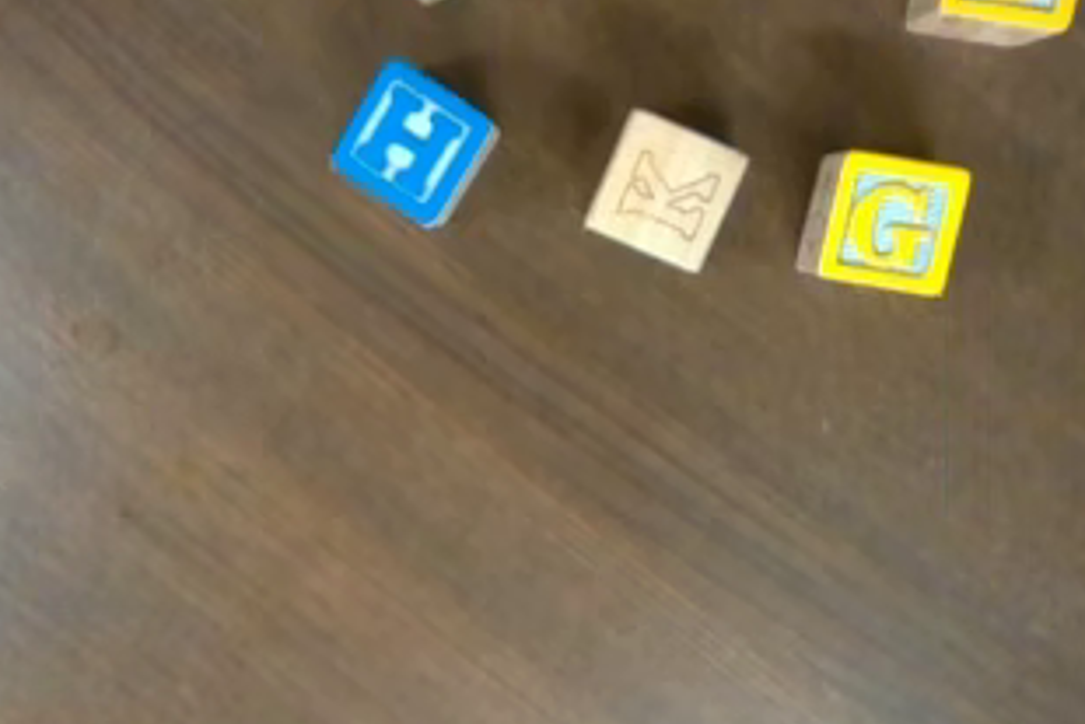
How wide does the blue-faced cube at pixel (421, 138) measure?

0.032 m

